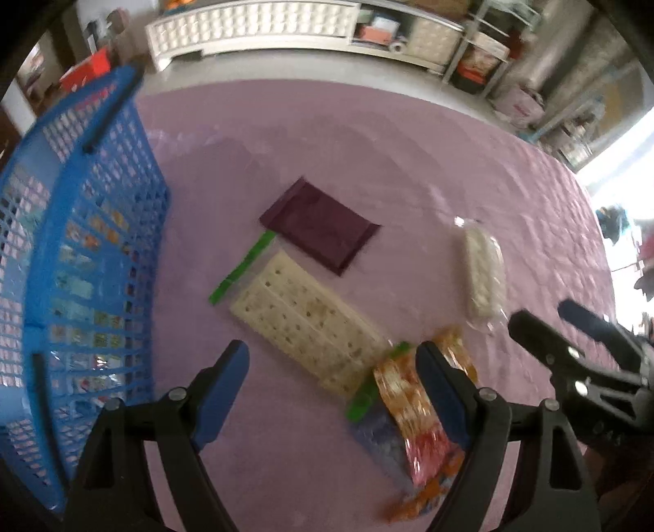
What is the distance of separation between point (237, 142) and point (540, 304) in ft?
1.125

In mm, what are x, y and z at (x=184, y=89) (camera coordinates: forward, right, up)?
(212, -187, 237)

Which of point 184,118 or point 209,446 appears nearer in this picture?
point 209,446

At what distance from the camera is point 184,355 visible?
0.143 metres

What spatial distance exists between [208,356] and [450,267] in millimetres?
194

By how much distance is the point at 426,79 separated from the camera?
1008 millimetres

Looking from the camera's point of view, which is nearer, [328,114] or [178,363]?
[178,363]

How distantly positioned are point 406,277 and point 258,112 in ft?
0.703

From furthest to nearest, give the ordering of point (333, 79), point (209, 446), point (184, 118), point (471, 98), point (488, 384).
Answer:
point (471, 98), point (333, 79), point (184, 118), point (488, 384), point (209, 446)

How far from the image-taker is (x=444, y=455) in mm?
141

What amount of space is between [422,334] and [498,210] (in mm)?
164

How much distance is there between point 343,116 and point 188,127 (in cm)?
16.3

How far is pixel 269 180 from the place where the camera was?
7.37 inches

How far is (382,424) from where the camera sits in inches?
5.82

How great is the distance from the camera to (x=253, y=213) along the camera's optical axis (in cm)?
17.8

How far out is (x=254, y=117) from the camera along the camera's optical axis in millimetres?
207

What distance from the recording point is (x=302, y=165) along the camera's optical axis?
0.641 feet

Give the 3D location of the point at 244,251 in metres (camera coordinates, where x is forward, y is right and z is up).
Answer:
(0.169, -0.061, 0.017)

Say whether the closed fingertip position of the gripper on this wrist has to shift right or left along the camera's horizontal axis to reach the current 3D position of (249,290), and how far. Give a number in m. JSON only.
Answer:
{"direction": "left", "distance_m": 0.054}

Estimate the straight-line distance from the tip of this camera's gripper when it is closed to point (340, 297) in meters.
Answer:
0.044

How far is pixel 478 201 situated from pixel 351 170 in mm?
134

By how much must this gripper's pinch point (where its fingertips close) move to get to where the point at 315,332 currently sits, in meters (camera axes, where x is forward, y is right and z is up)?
(0.030, -0.010, -0.003)

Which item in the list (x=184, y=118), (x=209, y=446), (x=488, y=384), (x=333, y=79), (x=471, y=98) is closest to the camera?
(x=209, y=446)

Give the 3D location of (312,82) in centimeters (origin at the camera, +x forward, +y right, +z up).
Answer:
(23.3, -2.2, 22.9)

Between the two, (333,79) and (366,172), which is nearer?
(366,172)

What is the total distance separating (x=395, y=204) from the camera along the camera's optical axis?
19.6cm

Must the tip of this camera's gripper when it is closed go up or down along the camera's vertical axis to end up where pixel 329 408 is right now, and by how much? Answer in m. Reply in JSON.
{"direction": "down", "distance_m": 0.052}
